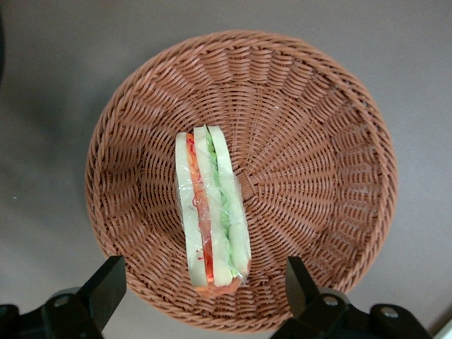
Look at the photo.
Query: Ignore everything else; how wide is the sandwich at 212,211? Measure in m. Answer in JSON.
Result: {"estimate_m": 0.05}
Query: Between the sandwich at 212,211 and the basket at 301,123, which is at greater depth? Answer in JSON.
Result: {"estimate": "basket"}
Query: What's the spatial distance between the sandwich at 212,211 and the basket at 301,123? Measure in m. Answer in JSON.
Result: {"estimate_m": 0.14}
